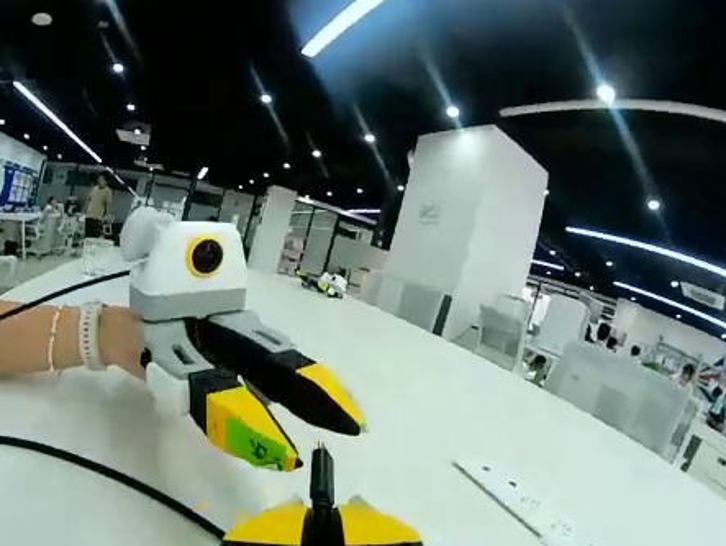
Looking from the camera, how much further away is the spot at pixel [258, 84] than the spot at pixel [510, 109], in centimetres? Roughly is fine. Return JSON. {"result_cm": 61}
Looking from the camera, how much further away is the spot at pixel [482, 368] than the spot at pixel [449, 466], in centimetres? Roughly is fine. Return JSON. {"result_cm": 57}
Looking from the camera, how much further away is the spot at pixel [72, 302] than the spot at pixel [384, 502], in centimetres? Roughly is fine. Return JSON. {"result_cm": 20}
